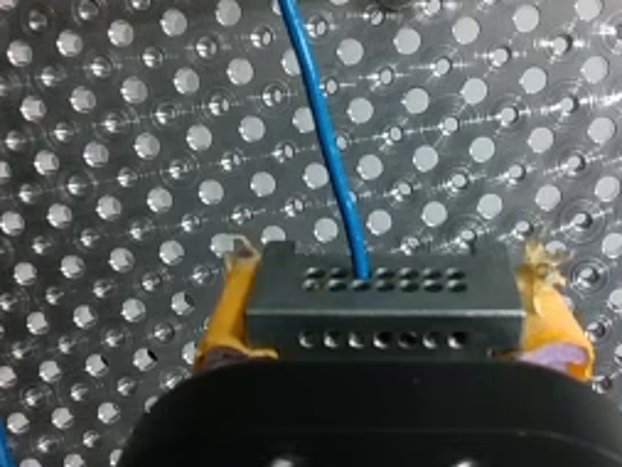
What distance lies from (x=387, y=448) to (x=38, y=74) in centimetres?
24.8

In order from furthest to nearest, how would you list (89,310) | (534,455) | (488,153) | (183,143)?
(89,310) → (183,143) → (488,153) → (534,455)

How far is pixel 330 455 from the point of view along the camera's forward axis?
74mm

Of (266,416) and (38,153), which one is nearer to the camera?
(266,416)

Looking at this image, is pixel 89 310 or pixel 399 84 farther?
pixel 89 310

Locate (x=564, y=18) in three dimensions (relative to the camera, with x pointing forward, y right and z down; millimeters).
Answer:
(238, 84, -71)

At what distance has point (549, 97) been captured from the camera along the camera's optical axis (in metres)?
0.24

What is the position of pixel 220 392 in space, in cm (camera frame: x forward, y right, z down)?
(8.4, -1.0, 1.8)

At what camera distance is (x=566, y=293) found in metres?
0.26

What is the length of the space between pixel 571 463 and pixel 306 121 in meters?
0.21

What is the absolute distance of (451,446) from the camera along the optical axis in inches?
2.90

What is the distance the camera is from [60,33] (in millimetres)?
278

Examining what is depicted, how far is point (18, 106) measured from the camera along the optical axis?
287 millimetres

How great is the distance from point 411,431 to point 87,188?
0.772 ft

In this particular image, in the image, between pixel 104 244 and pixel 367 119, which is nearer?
pixel 367 119

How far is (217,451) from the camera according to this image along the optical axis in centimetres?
7.6

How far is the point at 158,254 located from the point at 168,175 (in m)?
0.03

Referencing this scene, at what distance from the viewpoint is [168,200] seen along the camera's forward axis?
28.2cm

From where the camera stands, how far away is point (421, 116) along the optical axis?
25.5 centimetres

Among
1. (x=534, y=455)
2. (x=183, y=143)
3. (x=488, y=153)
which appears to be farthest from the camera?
(x=183, y=143)

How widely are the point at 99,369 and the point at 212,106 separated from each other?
0.12 m

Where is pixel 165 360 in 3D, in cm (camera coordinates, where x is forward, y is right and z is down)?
(29.5, -5.7, 5.0)

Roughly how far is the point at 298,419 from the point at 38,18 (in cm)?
24.2
